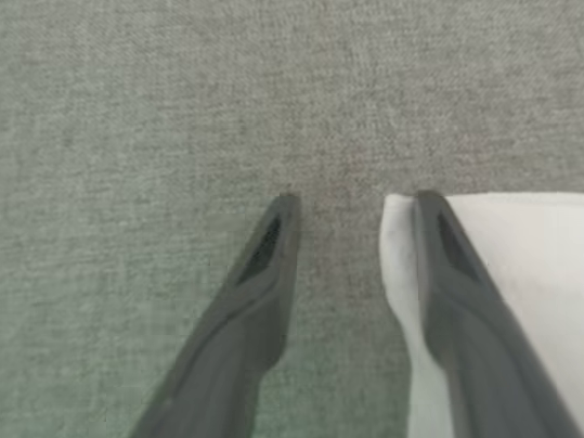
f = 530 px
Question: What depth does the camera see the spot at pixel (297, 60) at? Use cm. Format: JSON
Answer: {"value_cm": 11.0}

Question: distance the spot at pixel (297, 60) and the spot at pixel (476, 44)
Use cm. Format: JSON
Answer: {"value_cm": 3.7}

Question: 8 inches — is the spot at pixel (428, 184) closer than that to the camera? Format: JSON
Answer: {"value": true}

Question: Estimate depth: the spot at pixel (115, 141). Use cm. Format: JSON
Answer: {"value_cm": 11.0}

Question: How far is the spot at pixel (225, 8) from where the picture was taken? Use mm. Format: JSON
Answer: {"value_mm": 115}

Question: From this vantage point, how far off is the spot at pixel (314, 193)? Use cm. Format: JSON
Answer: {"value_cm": 10.2}

